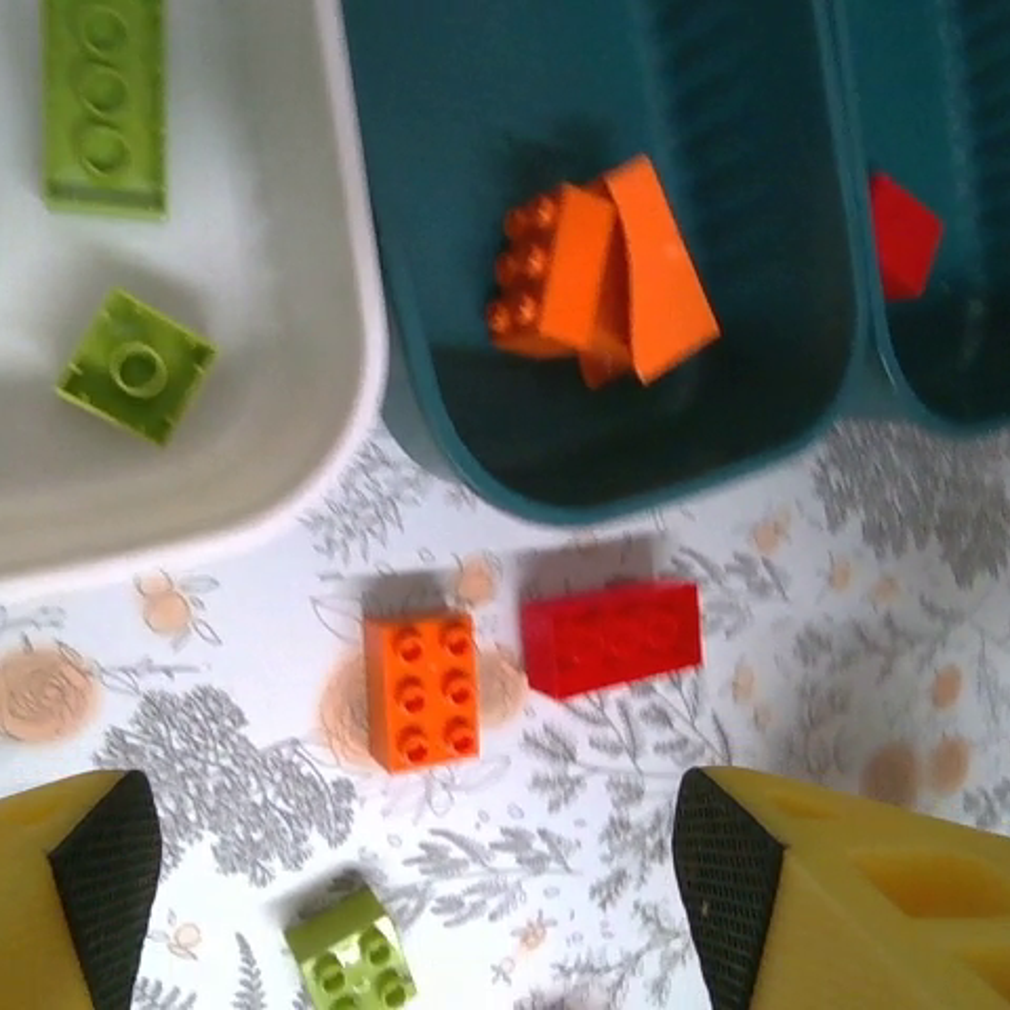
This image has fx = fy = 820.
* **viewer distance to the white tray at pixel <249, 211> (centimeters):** 24.1
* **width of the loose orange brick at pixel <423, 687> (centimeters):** 3.6
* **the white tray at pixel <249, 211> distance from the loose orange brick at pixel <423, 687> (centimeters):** 15.5
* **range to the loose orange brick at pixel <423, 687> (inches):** 10.2
